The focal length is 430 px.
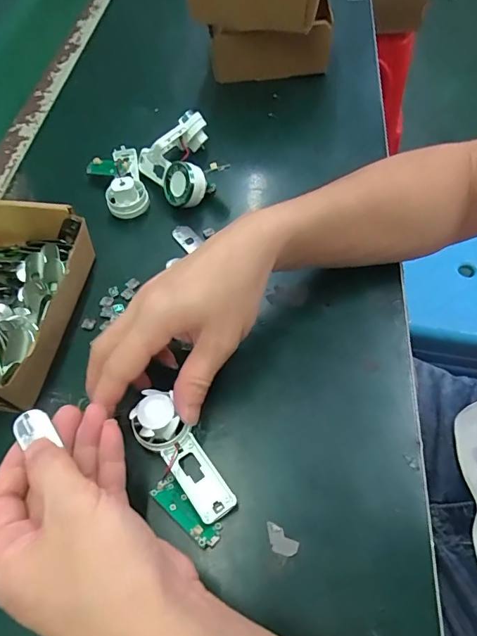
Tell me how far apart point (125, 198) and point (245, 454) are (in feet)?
0.855

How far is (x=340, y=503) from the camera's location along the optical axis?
0.283m

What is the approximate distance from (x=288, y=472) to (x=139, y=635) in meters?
0.162

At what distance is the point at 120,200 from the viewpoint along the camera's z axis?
0.411m

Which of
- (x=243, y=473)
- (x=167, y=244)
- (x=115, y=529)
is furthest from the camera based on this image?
(x=167, y=244)

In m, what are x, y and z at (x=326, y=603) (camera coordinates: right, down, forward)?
(0.051, 0.168, 0.244)

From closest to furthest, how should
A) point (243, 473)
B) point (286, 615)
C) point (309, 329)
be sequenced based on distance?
point (286, 615)
point (243, 473)
point (309, 329)

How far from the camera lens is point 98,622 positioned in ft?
0.499

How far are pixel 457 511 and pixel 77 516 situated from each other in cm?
35.7

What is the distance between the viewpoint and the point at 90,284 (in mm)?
377

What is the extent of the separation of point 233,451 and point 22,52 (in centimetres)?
86.1

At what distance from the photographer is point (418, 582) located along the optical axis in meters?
0.246

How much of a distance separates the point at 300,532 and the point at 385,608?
2.41 inches

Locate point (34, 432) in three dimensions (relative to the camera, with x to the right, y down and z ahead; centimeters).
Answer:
(-11.4, 6.4, 23.2)

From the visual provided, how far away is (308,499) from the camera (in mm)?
287

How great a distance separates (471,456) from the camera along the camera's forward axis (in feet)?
1.374

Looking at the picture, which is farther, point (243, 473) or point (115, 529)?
point (243, 473)

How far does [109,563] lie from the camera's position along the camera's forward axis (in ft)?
0.539

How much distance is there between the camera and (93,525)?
173 mm

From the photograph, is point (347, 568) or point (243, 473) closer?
point (347, 568)

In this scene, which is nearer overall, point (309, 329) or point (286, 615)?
point (286, 615)

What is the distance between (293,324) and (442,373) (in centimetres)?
27.5

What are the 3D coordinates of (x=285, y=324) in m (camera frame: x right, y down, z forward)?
(0.037, 0.006, 0.350)
